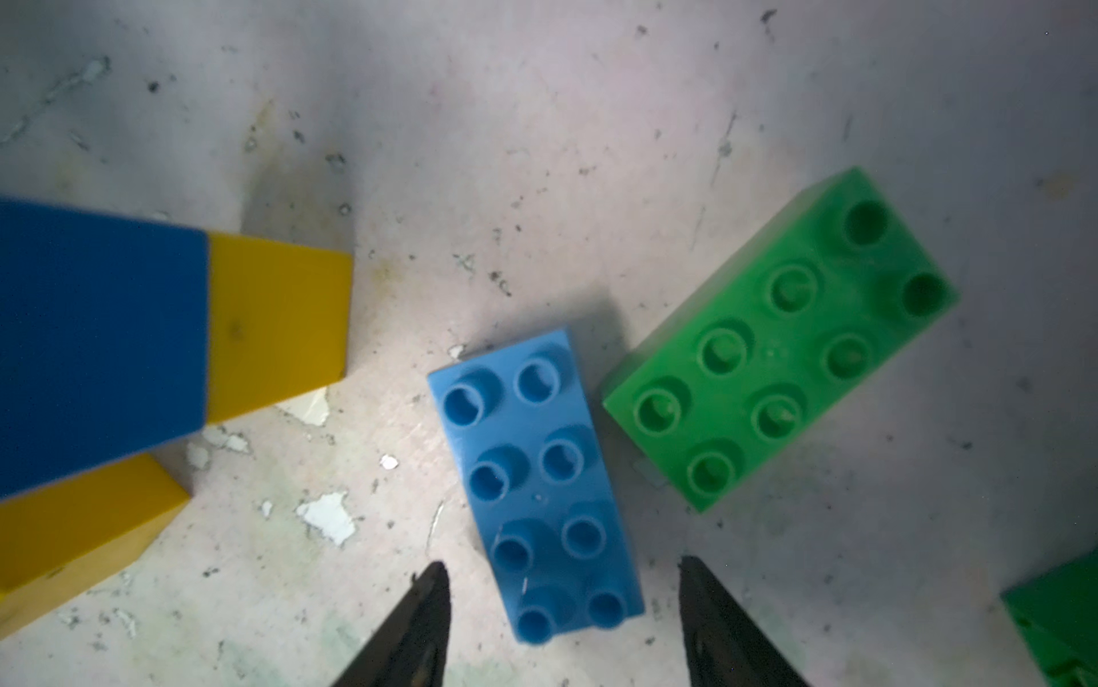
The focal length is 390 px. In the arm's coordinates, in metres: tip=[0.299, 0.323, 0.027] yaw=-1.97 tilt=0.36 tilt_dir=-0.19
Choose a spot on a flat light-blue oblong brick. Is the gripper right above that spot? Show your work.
Flat light-blue oblong brick: pixel (538, 484)
Going straight down, the gripper lands at: (557, 576)
Offset right in the image ~ -0.004 m
Offset up in the image ~ 0.024 m
Image right, in the arm's axes = (cos(yaw), sin(yaw)) = (cos(-1.97), sin(-1.97)) = (-0.389, -0.921)
Image up, in the arm's axes = (-sin(yaw), cos(yaw)) = (0.921, -0.389)
Move = offset right * image right + offset up * image up = -0.004 * (-0.389, -0.921) + 0.024 * (0.921, -0.389) = (0.024, -0.006) m
New position = tip + move = (0.299, 0.323) + (0.024, -0.006) = (0.323, 0.317) m
Distance to move = sqrt(0.024**2 + (-0.006)**2) = 0.025 m
Lined up (within 0.02 m)? 0.025 >= 0.02, so no
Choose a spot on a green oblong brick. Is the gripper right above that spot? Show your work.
Green oblong brick: pixel (778, 352)
Going straight down, the gripper lands at: (557, 576)
Offset right in the image ~ 0.045 m
Offset up in the image ~ 0.054 m
Image right, in the arm's axes = (cos(yaw), sin(yaw)) = (cos(-1.97), sin(-1.97)) = (-0.389, -0.921)
Image up, in the arm's axes = (-sin(yaw), cos(yaw)) = (0.921, -0.389)
Move = offset right * image right + offset up * image up = 0.045 * (-0.389, -0.921) + 0.054 * (0.921, -0.389) = (0.032, -0.062) m
New position = tip + move = (0.299, 0.323) + (0.032, -0.062) = (0.331, 0.261) m
Distance to move = sqrt(0.032**2 + (-0.062)**2) = 0.070 m
Lined up (within 0.02 m)? 0.070 >= 0.02, so no
